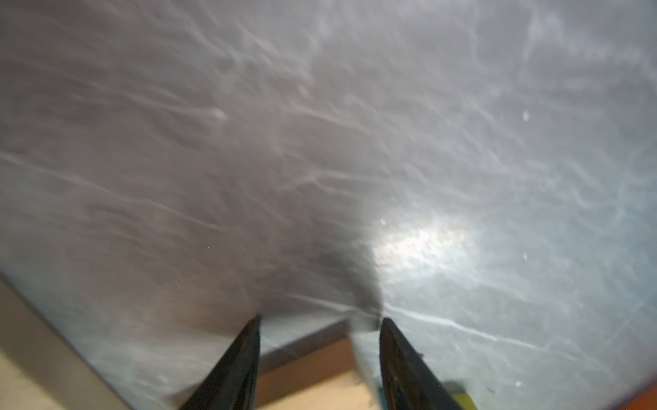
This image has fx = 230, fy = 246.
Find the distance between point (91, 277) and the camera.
Somewhere near 86 mm.
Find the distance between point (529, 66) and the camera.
Somewhere near 72 mm.
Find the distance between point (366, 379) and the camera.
Somewhere near 97 mm.
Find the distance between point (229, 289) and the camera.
Somewhere near 90 mm.
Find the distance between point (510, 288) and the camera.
Somewhere near 97 mm.
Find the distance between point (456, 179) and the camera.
Somewhere near 81 mm.
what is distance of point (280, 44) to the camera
67 mm, roughly.
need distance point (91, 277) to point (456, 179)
Roughly 138 mm.
